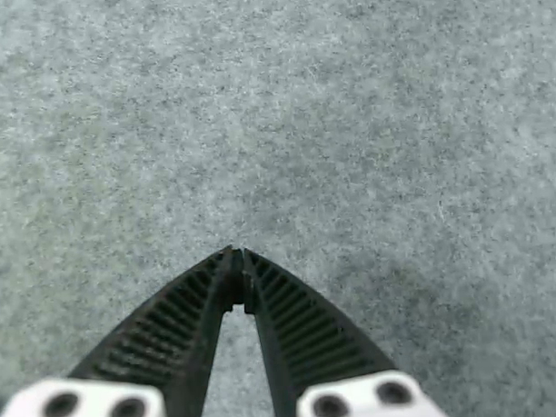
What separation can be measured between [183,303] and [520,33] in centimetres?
17.6

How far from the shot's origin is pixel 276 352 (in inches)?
3.67

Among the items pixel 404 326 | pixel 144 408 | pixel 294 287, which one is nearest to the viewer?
pixel 144 408

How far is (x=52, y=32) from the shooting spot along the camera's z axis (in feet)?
0.591

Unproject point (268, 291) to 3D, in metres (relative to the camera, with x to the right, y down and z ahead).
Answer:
(-0.003, 0.023, 0.114)

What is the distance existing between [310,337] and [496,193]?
115 mm

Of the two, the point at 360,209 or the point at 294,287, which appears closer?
the point at 294,287

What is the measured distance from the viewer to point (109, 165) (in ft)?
0.566

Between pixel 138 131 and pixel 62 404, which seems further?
pixel 138 131

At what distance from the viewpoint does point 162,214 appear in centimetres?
16.9

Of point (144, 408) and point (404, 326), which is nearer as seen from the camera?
point (144, 408)

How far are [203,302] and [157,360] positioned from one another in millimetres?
23

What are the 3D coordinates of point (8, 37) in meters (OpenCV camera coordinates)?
(-0.120, -0.076, 0.180)

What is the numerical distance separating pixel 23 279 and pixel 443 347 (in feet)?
0.554

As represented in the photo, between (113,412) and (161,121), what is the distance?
5.04 inches

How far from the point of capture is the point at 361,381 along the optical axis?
80 mm

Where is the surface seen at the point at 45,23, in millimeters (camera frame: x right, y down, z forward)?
(-103, -82, 181)

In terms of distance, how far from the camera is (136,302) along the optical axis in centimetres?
16.4

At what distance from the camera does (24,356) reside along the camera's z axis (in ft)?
0.530

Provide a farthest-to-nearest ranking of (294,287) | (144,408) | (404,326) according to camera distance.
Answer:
(404,326)
(294,287)
(144,408)

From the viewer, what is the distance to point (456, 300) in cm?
16.4

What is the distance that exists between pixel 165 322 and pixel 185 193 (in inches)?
3.19

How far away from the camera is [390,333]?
16.3 cm
